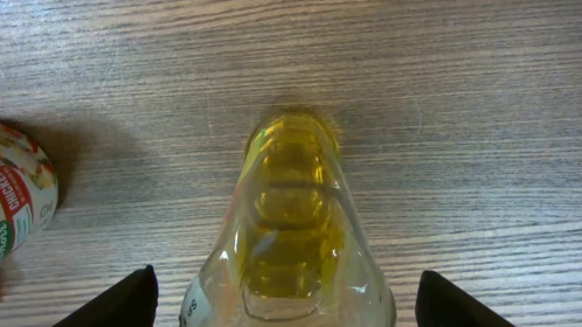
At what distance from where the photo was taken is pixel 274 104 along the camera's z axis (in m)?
0.183

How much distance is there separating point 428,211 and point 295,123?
8.6 centimetres

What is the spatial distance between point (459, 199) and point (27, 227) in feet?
0.696

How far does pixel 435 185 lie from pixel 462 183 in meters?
0.014

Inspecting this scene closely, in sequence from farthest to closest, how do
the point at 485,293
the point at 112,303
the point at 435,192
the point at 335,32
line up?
the point at 485,293
the point at 435,192
the point at 335,32
the point at 112,303

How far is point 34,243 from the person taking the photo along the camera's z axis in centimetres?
21.2

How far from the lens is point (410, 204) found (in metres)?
0.200

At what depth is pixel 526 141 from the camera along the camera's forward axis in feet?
0.615

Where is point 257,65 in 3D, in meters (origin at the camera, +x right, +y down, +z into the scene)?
(-0.016, -0.046, 0.177)

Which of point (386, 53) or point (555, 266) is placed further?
point (555, 266)

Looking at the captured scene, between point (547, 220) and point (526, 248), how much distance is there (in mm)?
19

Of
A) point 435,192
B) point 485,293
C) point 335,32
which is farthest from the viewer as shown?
point 485,293

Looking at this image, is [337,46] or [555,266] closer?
[337,46]

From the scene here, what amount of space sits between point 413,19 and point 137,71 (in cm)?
13.1

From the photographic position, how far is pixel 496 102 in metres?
0.181

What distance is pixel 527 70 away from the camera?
176 millimetres

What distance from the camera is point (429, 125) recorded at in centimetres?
18.6

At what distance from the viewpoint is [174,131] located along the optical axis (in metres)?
0.189

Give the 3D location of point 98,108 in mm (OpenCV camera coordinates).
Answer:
(-95, -28, 185)

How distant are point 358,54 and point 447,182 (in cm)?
8.1

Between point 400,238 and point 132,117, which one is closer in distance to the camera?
point 132,117

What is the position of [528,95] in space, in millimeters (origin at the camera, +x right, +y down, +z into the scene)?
(113, -33, 180)

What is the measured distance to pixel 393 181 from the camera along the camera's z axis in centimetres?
19.6
